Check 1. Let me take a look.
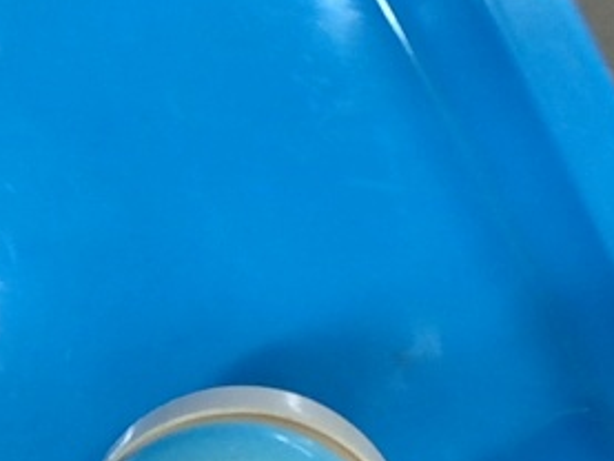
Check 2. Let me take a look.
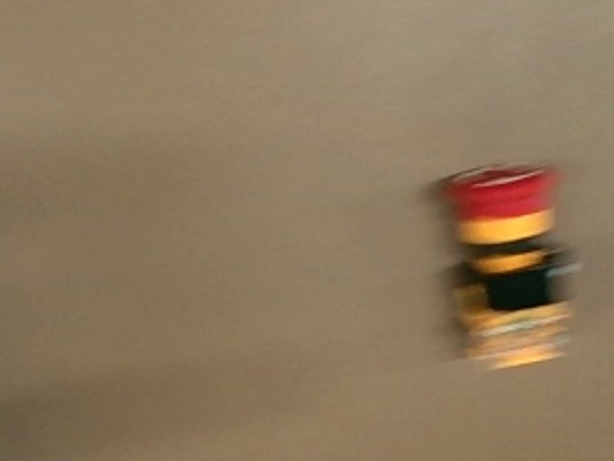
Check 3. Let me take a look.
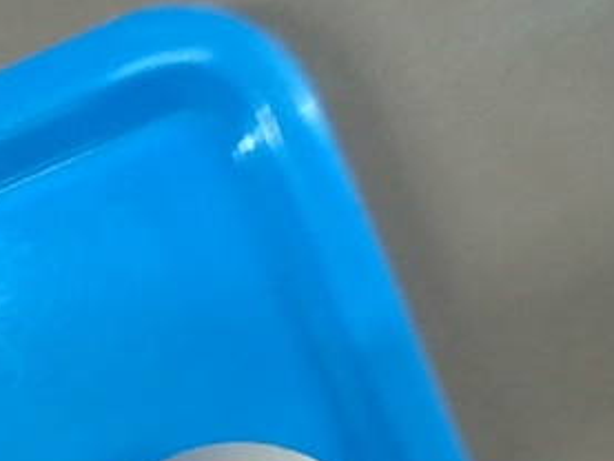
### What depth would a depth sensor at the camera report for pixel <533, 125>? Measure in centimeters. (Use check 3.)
24.3

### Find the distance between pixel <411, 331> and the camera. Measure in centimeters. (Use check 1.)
18.8

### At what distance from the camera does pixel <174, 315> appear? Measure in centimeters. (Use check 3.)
24.4

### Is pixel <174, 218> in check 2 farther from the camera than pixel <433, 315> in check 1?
yes

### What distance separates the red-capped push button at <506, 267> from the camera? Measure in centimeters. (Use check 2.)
33.9

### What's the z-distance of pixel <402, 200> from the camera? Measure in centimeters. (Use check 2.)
35.8

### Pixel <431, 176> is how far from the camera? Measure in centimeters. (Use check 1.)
18.5

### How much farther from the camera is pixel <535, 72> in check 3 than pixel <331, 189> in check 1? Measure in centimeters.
5.7

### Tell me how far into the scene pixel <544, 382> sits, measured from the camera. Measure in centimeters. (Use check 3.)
24.9

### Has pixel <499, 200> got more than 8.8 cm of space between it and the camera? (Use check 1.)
yes

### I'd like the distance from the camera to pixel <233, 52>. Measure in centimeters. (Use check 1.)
18.2

